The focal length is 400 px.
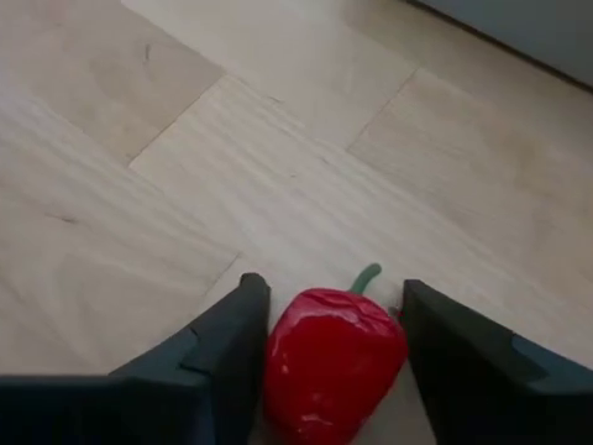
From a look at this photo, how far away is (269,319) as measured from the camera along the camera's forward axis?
0.103 m

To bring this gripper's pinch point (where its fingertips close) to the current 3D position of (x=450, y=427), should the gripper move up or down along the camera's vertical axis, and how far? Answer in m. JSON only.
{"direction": "down", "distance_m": 0.022}

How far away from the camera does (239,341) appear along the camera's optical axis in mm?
71

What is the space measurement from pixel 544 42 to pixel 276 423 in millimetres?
146

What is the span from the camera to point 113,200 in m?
0.111

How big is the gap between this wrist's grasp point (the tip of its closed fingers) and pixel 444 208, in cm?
4.0

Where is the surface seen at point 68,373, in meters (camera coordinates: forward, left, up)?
(0.094, 0.054, -0.036)

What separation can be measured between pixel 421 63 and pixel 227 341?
0.115 meters

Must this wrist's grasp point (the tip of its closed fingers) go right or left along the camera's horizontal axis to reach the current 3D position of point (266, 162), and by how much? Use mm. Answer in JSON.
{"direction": "left", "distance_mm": 21}

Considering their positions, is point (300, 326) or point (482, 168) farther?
point (482, 168)

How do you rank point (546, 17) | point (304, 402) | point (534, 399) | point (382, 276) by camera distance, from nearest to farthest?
1. point (534, 399)
2. point (304, 402)
3. point (382, 276)
4. point (546, 17)

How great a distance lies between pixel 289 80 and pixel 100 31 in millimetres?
65

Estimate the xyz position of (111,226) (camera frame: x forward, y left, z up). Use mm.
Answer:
(108, 50, -1)

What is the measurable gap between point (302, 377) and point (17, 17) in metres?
0.146

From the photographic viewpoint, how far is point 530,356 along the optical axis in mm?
65

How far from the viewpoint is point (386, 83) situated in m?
0.132

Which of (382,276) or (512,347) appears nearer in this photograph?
(512,347)

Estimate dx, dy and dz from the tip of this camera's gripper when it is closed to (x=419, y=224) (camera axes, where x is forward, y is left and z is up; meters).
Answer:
(0.005, -0.023, 0.019)

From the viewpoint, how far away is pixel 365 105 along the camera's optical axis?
12.8 cm

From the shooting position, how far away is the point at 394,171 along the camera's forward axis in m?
0.120

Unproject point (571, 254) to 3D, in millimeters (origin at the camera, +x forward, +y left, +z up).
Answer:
(114, -79, -9)

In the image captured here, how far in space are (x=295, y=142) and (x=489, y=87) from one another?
0.070 m

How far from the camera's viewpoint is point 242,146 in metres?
0.120

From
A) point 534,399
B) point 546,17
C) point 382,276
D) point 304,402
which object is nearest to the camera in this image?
point 534,399

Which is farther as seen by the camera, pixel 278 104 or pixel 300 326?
pixel 278 104

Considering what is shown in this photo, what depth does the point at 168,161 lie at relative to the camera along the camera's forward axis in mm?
117

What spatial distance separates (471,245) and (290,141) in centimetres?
6.1
